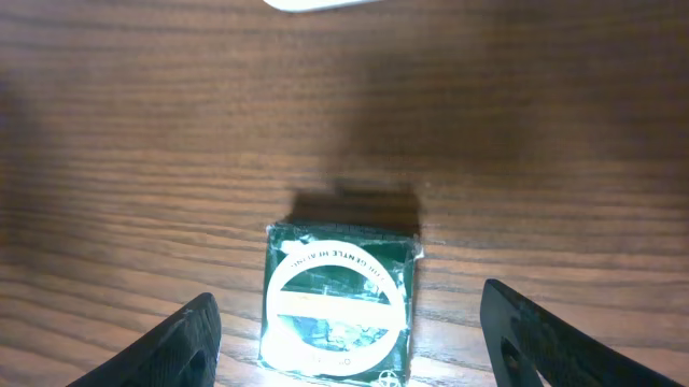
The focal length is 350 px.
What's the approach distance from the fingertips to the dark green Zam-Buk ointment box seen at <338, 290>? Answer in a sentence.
Measured along the approach axis, the fingertips are short of the dark green Zam-Buk ointment box seen at <338, 290> by 0.030 meters.
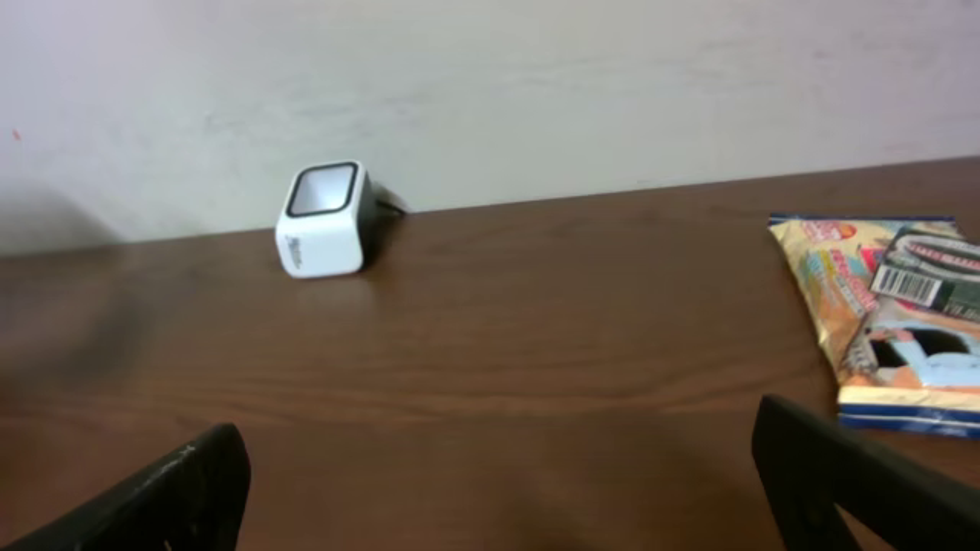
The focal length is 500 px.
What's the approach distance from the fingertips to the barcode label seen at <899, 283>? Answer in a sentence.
Measured along the approach axis, the fingertips are short of the barcode label seen at <899, 283> by 0.204 meters.
